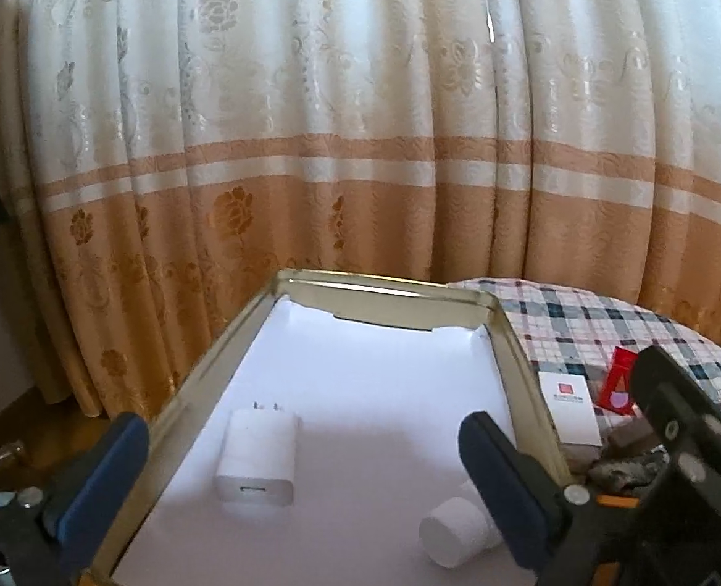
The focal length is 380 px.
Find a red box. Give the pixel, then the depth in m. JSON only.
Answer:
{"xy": [620, 388], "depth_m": 0.234}

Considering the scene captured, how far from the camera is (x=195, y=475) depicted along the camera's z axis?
171mm

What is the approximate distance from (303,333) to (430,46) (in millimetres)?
400

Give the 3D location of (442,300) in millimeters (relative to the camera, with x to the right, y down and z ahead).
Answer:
(74, 6, 333)

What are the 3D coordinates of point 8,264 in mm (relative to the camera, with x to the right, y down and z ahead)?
(-971, -95, 713)

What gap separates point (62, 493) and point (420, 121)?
496mm

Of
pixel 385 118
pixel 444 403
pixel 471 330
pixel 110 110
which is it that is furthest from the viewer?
pixel 110 110

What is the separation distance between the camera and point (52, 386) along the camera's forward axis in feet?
2.943

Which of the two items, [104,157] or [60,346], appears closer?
[104,157]

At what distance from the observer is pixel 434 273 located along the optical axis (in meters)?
0.547

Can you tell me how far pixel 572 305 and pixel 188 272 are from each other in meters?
0.632

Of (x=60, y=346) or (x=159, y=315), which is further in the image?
(x=60, y=346)

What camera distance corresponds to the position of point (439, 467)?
0.200 meters

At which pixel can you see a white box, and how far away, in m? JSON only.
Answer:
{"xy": [574, 408], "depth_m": 0.218}

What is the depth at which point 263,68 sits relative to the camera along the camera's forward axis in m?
0.524

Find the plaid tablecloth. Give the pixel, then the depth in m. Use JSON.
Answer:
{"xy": [591, 318], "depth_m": 0.372}

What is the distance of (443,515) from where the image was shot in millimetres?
137

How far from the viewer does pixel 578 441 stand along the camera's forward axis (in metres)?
0.192

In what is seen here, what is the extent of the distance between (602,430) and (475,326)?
0.149 metres

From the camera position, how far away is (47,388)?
2.935 ft

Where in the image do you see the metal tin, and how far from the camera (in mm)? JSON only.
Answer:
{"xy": [215, 346], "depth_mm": 215}

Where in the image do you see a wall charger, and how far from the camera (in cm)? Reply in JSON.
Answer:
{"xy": [259, 457], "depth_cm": 16.8}

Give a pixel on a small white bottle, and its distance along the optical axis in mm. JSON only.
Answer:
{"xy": [455, 531], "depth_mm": 128}
